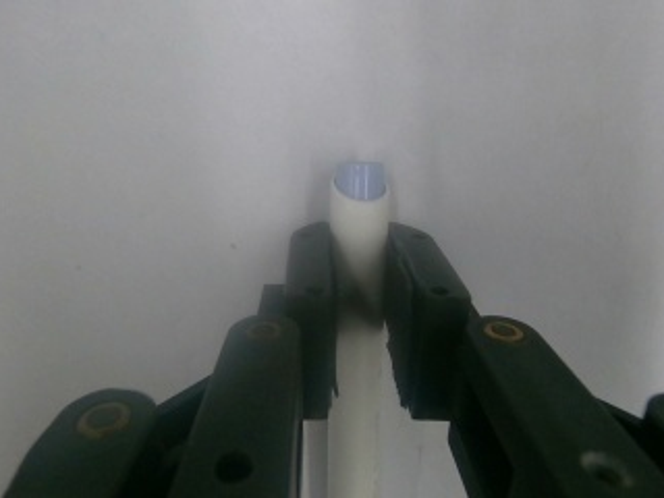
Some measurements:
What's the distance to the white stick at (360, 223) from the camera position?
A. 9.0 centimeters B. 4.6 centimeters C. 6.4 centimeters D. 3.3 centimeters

A

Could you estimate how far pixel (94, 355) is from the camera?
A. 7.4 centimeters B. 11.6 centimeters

B

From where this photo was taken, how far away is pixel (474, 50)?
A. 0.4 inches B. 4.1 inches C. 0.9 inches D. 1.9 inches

B

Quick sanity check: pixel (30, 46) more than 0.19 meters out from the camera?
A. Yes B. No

B

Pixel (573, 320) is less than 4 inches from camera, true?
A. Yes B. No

B

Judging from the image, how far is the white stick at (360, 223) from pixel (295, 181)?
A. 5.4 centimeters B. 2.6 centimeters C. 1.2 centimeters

B

